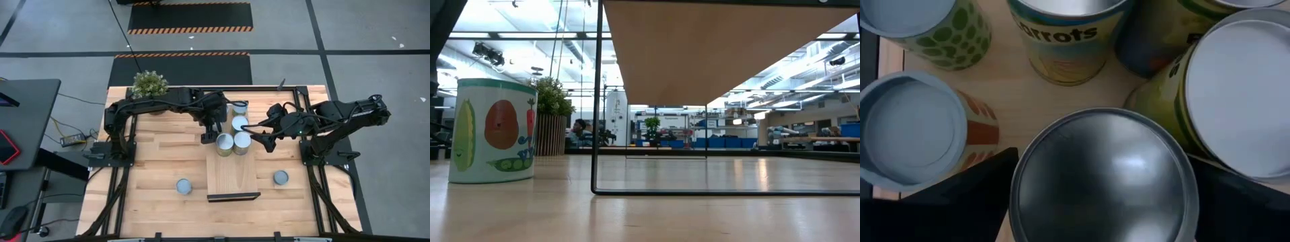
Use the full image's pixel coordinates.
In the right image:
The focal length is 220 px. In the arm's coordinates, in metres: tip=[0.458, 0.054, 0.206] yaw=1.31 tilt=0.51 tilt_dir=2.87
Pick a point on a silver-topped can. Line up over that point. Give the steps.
Silver-topped can: at (1102, 181)
Going straight down, the gripper lands at: (1096, 160)
Error right in the image ≈ -0.001 m
Error up in the image ≈ -0.007 m
Image right, in the arm's axes = (cos(yaw), sin(yaw)) = (cos(1.31), sin(1.31)) = (0.258, 0.966)
Image up, in the arm's axes = (-sin(yaw), cos(yaw)) = (-0.966, 0.258)
Move = error right * image right + error up * image up = -0.001 * (0.258, 0.966) + (-0.007) * (-0.966, 0.258) = (0.007, -0.003) m
New position = tip + move = (0.458, 0.054) + (0.007, -0.003) = (0.465, 0.051) m
Length of the move = sqrt(0.007^2 + (-0.003)^2) = 0.008 m
Lined up to begin with (within 0.02 m)? 0.008 < 0.02, so yes
